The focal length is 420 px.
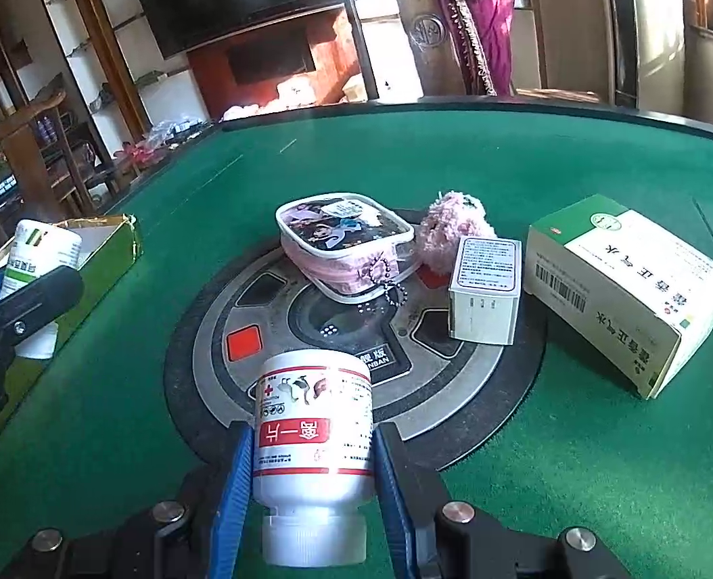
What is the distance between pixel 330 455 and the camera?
102mm

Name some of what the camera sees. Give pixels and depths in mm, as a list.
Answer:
- green-and-white box (630,286): 159 mm
- pink plush (453,225): 240 mm
- small carton (484,288): 190 mm
- red label (312,433): 104 mm
- pink pouch (344,245): 234 mm

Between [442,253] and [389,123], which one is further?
[389,123]

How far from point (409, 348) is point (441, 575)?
0.156 metres

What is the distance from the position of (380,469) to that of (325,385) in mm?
28

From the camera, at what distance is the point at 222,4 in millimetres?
1803

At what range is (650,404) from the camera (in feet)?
0.518

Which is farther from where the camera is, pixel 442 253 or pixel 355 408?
pixel 442 253

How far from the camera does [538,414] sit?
17.1 centimetres

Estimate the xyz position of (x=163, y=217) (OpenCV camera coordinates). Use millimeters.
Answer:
(-218, -86, 437)

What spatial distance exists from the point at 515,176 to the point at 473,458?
0.266 meters

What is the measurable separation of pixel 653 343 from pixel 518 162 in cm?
26.2

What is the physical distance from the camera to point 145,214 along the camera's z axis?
1.503ft

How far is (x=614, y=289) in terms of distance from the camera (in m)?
0.165

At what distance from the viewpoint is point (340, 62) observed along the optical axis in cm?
202.9

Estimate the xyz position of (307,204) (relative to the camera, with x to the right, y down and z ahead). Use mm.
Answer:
(-34, -61, 294)

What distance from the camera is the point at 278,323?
25.1 centimetres

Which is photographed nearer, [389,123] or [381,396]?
[381,396]
